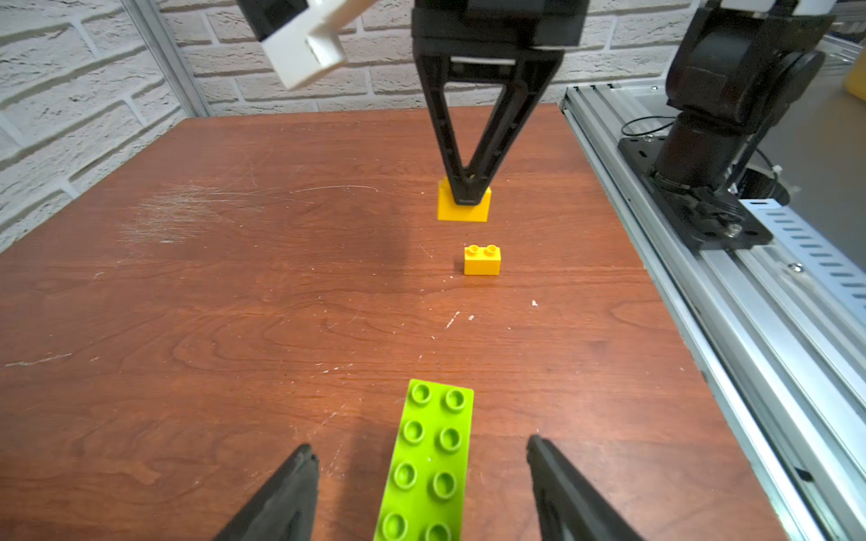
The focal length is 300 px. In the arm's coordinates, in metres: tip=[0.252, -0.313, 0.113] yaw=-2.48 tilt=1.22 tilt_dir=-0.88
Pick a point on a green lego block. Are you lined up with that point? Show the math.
Green lego block: pixel (425, 489)
Where the gripper would land if lowered vertically: (435, 474)
Offset right in the image: about -0.004 m
Offset up in the image: about -0.005 m
Image right, in the arm's axes = (cos(yaw), sin(yaw)) = (cos(-2.48), sin(-2.48)) = (-0.789, -0.614)
Image up, in the arm's axes = (-sin(yaw), cos(yaw)) = (0.614, -0.789)
Move = offset right * image right + offset up * image up = -0.004 * (-0.789, -0.614) + (-0.005) * (0.614, -0.789) = (0.000, 0.006) m
Goal = tip + move = (0.252, -0.313) + (0.000, 0.006) = (0.252, -0.307) m
Distance to move = sqrt(0.000^2 + 0.006^2) = 0.006 m
Lined up (within 0.02 m)? 0.006 < 0.02, so yes
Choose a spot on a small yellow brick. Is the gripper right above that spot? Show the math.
Small yellow brick: pixel (482, 260)
Where the gripper would land if lowered vertically: (435, 474)
Offset right in the image: about 0.040 m
Offset up in the image: about 0.162 m
Image right, in the arm's axes = (cos(yaw), sin(yaw)) = (cos(-2.48), sin(-2.48)) = (-0.789, -0.614)
Image up, in the arm's axes = (-sin(yaw), cos(yaw)) = (0.614, -0.789)
Move = offset right * image right + offset up * image up = 0.040 * (-0.789, -0.614) + 0.162 * (0.614, -0.789) = (0.068, -0.152) m
Goal = tip + move = (0.252, -0.313) + (0.068, -0.152) = (0.320, -0.465) m
Distance to move = sqrt(0.068^2 + (-0.152)^2) = 0.167 m
Lined up (within 0.02 m)? 0.167 >= 0.02, so no
